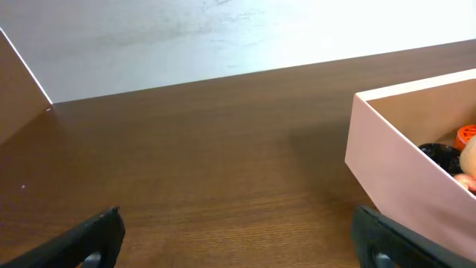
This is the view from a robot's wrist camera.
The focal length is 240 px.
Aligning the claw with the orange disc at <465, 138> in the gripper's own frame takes 276 mm to the right and 60 mm down.
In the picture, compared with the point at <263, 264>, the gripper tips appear higher.
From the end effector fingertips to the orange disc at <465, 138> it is 340 mm.
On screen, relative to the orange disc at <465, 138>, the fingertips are lower.
